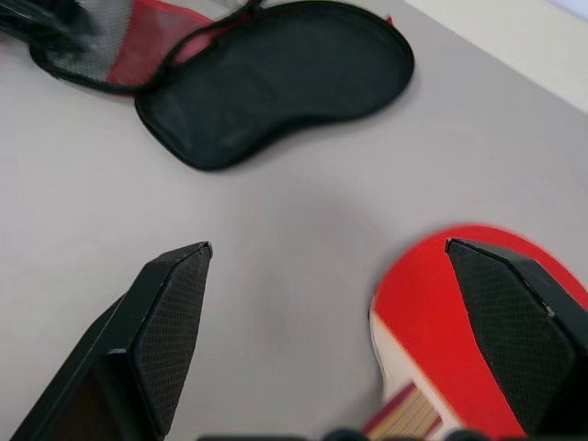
distance from the spot at pixel (238, 50) to the spot at pixel (269, 107) (mm)? Just the number.
Answer: 73
distance from the spot at pixel (204, 52) to the spot at pixel (329, 127) (mm)? Just the number.
Answer: 131
distance from the spot at pixel (243, 66) to the spot at pixel (481, 224) (mm)? Just the number.
Answer: 241
Please report the distance between the lens and the spot at pixel (238, 50). Use mm. Just the number.
Answer: 332
Give me the range from the camera to the spot at pixel (269, 107). Use mm. Just the number.
Answer: 305
Camera-to-spot at pixel (481, 224) range (mm)? Just the number.
Answer: 275
how far away is the spot at pixel (254, 50) from the camera in this shot
Use mm. Just the number.
Answer: 335
Please report the distance between the lens and the spot at pixel (243, 66). Use mm. Just the number.
Answer: 324
